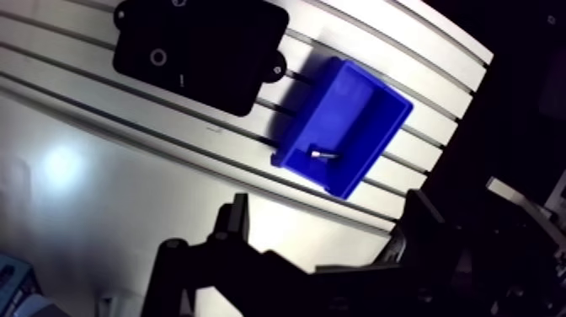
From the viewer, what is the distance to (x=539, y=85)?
120.9 cm

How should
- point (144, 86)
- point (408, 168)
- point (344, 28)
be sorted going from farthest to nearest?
point (408, 168), point (144, 86), point (344, 28)

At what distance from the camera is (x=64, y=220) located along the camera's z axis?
50.2cm

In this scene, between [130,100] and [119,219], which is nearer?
[130,100]

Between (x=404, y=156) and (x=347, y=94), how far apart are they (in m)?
0.137

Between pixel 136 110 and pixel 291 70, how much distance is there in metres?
0.223

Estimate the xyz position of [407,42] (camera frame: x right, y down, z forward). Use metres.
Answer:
(0.184, -0.161, 0.388)

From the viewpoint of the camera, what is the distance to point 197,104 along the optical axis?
42.8 centimetres

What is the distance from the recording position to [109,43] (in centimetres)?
38.8

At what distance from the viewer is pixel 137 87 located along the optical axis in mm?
415

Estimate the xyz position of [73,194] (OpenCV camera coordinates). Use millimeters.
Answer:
(-338, 56, 478)

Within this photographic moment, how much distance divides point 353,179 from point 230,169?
0.179 m

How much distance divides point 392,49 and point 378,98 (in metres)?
0.070

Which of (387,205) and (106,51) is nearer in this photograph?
(106,51)

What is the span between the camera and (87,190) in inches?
18.69

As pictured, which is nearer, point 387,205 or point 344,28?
point 344,28

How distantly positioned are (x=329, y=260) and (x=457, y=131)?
1.215 meters

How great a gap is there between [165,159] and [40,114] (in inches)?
8.99

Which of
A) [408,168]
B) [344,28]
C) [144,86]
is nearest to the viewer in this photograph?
[344,28]

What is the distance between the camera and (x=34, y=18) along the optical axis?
35.6 cm

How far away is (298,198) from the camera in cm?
49.7

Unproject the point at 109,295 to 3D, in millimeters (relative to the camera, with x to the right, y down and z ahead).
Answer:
(-344, 286, 588)

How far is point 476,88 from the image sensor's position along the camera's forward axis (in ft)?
1.353
